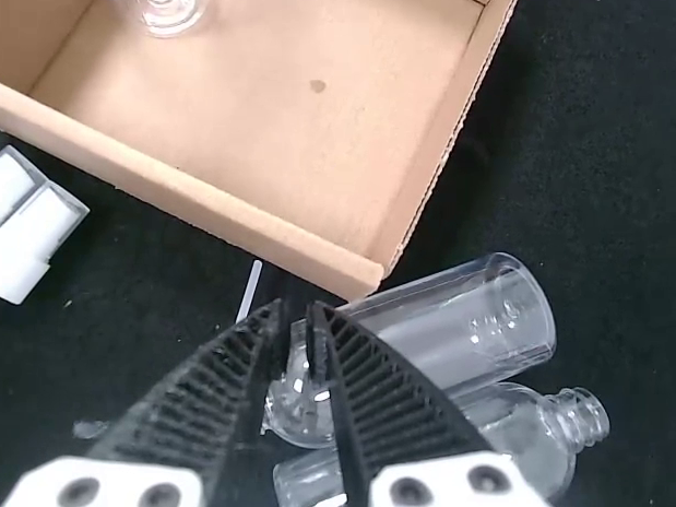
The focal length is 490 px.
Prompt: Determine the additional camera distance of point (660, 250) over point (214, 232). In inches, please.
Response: 1 inch

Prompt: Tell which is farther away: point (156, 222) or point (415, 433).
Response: point (156, 222)

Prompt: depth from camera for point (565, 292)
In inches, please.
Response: 8 inches

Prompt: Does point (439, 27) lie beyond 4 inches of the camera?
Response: yes

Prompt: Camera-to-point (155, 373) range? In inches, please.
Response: 7 inches

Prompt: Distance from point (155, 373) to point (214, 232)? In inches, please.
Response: 2 inches

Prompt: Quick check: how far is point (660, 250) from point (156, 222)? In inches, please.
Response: 8 inches

